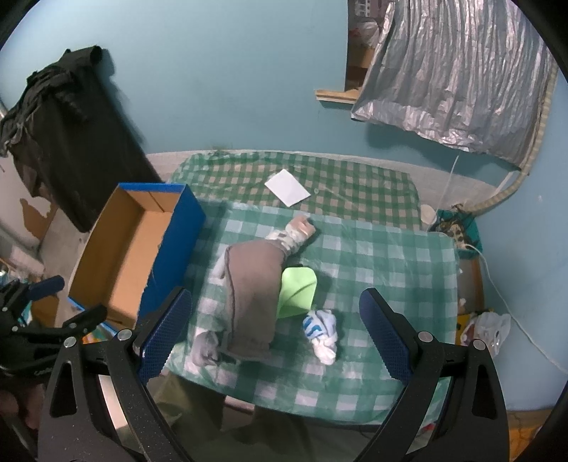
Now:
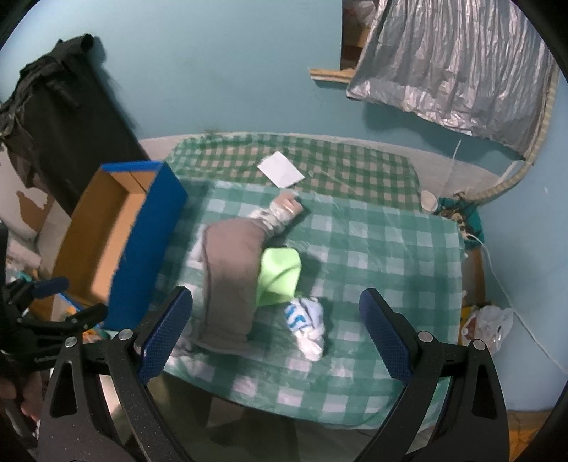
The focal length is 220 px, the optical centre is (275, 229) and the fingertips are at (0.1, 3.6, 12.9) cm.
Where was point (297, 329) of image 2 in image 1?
[314, 337]
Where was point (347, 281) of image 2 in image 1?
[355, 295]
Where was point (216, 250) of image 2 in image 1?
[238, 269]
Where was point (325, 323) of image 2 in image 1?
[337, 332]
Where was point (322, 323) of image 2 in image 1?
[335, 332]
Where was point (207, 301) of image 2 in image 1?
[232, 315]
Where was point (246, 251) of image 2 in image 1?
[267, 270]
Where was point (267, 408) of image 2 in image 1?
[286, 409]
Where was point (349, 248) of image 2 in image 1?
[357, 265]
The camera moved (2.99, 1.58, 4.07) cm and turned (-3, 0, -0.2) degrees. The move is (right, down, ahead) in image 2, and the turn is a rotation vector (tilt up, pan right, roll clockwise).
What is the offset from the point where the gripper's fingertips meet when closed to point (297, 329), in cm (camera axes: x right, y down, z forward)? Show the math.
Match in image 1: (314, 337)
Lens distortion: too large to triangulate
Depth ≈ 27.3 cm
Right of the camera ≈ 3.0 cm
Down from the camera ≈ 13.4 cm
Offset = (right, down, depth) − fingertips = (3.0, 13.4, 27.3) − (0.1, 3.6, 12.9) = (2.9, 9.8, 14.4) cm
Between the fingers? no
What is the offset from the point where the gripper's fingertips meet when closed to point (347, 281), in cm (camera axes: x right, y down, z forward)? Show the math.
Match in image 1: (355, 295)
Lens distortion: small
Corrected for the turn = (355, 295) rotated by (3, 0, 0.2) degrees = (354, 283)
Shift in x = 354 − 347 = 7 px, too small to triangulate
Depth ≈ 33.4 cm
Right of the camera ≈ 11.7 cm
Down from the camera ≈ 8.4 cm
Offset = (right, down, depth) − fingertips = (11.7, 8.4, 33.4) − (0.1, 3.6, 12.9) = (11.6, 4.8, 20.5) cm
Between the fingers? no
